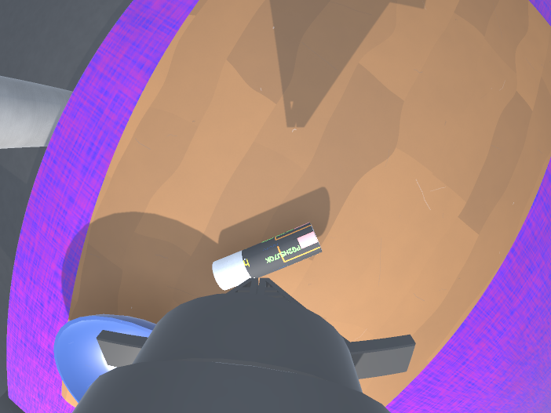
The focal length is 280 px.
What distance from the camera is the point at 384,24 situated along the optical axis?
0.522 feet

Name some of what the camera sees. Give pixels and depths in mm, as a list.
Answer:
- battery [267,257]: 170 mm

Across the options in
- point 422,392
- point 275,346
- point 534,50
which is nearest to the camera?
point 275,346

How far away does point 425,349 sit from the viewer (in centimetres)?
21.0

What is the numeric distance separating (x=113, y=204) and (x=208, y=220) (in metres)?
0.076

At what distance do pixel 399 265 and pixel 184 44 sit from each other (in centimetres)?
22.2

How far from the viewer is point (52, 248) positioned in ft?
0.641

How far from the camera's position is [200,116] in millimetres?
174

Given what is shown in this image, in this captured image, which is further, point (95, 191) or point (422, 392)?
point (422, 392)

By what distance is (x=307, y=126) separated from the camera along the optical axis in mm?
175

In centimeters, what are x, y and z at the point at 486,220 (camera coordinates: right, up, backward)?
(17.4, -1.2, -18.6)

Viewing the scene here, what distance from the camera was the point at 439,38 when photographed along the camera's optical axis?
15.9 centimetres

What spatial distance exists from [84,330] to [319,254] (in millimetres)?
202

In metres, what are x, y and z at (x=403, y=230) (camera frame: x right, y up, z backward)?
(0.093, -0.018, -0.188)

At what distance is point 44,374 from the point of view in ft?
0.761

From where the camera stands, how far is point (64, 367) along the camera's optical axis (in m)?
0.173

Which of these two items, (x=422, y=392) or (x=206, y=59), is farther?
(x=422, y=392)

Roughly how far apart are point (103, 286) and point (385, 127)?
251 mm
